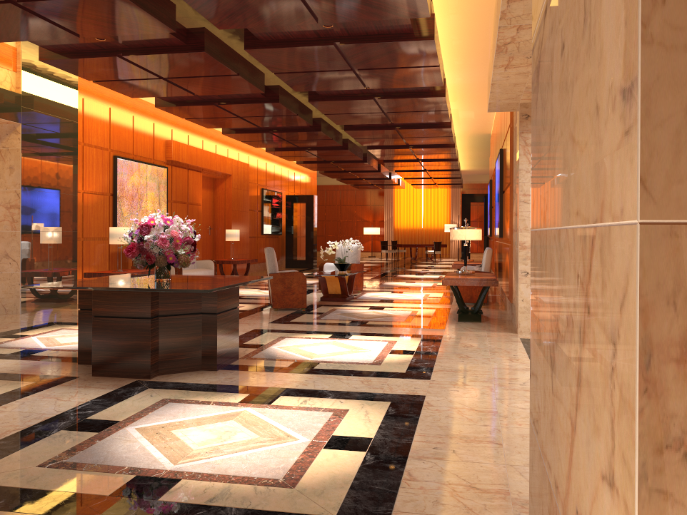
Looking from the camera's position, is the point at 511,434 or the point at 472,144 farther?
the point at 472,144

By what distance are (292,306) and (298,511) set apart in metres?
6.94

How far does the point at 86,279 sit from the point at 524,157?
495cm

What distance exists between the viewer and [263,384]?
16.4 ft

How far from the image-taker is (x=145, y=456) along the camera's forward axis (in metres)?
3.37

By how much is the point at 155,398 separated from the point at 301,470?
69.8 inches

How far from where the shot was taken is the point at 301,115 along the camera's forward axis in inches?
450

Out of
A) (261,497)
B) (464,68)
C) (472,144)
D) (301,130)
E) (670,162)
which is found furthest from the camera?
(472,144)

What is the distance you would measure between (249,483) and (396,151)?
44.7 ft

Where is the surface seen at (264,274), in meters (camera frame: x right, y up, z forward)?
(-2.24, -0.49, 18.03)

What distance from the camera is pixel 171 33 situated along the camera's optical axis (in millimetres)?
6931

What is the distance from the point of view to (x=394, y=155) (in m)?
16.9

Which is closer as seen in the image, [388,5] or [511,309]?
[388,5]

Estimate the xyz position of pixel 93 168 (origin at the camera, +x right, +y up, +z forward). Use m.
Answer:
(-4.31, 1.54, 10.92)

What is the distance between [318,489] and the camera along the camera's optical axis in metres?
2.95

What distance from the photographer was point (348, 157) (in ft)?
56.5

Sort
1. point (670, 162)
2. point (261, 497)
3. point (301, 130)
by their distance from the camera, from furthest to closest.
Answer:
point (301, 130)
point (261, 497)
point (670, 162)

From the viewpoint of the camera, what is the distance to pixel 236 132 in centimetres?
1329

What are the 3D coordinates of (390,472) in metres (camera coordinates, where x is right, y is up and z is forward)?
(0.23, -1.06, 3.16)

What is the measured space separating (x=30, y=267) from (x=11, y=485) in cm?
710

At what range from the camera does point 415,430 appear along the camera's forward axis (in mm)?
3829

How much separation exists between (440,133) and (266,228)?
8.42m

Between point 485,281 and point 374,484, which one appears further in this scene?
point 485,281
